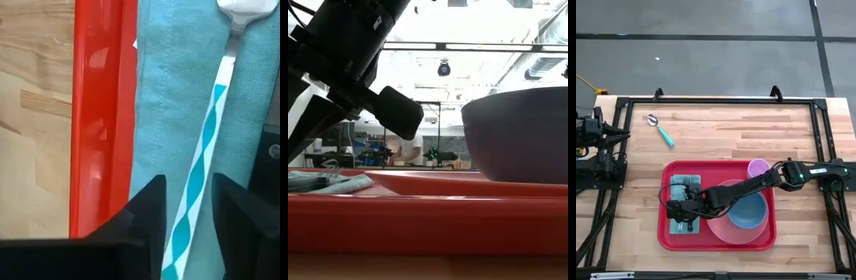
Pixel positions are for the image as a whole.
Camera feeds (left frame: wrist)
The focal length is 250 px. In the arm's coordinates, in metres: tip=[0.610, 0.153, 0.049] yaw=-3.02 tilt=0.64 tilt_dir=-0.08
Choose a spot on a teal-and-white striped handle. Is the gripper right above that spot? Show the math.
Teal-and-white striped handle: pixel (209, 132)
Going straight down, the gripper lands at: (212, 167)
Offset right in the image: about -0.003 m
Offset up in the image: about 0.018 m
Image right, in the arm's axes = (cos(yaw), sin(yaw)) = (cos(-3.02), sin(-3.02)) = (-0.993, -0.121)
Image up, in the arm's axes = (-sin(yaw), cos(yaw)) = (0.121, -0.993)
Move = offset right * image right + offset up * image up = -0.003 * (-0.993, -0.121) + 0.018 * (0.121, -0.993) = (0.005, -0.018) m
Goal = tip + move = (0.610, 0.153) + (0.005, -0.018) = (0.615, 0.135) m
Length of the move = sqrt(0.005^2 + (-0.018)^2) = 0.019 m
Lined up (within 0.02 m)? 0.019 < 0.02, so yes
